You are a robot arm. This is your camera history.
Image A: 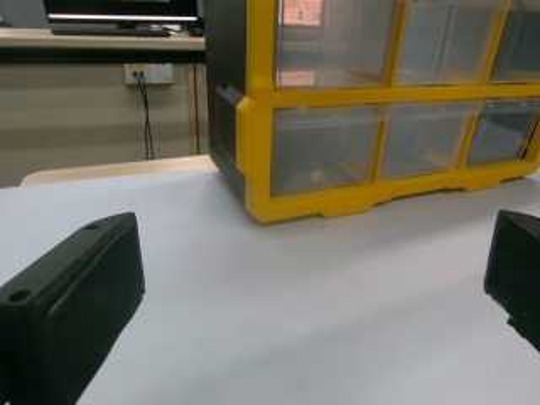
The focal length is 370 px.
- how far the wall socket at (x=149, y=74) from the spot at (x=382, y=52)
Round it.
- Going straight from the wall socket at (x=149, y=74) to the spot at (x=382, y=52) covers 117 cm.
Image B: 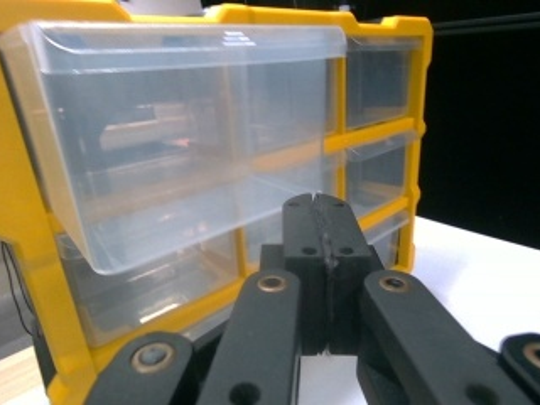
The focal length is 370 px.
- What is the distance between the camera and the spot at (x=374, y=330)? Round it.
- The distance between the lens and the spot at (x=374, y=330) is 7 cm.
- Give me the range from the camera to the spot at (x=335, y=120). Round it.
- The range from the camera to the spot at (x=335, y=120) is 32 cm.
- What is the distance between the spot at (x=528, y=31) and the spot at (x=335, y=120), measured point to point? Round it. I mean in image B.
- As the crow flies, the spot at (x=528, y=31) to the spot at (x=335, y=120) is 91 cm.
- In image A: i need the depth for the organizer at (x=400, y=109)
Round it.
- The range from the camera to the organizer at (x=400, y=109) is 34 cm.
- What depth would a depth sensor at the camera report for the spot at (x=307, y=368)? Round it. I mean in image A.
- In camera coordinates, the spot at (x=307, y=368) has a depth of 21 cm.
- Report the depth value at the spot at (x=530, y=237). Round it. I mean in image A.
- From where the picture was taken, the spot at (x=530, y=237) is about 8 cm away.
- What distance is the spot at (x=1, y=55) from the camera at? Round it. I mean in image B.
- From where the picture was taken, the spot at (x=1, y=55) is about 15 cm away.
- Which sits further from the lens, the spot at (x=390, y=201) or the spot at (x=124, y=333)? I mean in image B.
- Between the spot at (x=124, y=333) and the spot at (x=390, y=201), the greater distance from the camera belongs to the spot at (x=390, y=201).
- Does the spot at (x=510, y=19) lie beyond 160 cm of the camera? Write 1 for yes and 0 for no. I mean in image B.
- 0
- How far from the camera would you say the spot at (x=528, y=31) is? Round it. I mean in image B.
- The z-distance from the camera to the spot at (x=528, y=31) is 91 cm.
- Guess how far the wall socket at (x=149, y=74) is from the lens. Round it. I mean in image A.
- The distance between the camera and the wall socket at (x=149, y=74) comes out to 131 cm.
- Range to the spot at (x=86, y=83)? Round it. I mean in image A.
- Measured from the camera, the spot at (x=86, y=83) is 128 cm away.
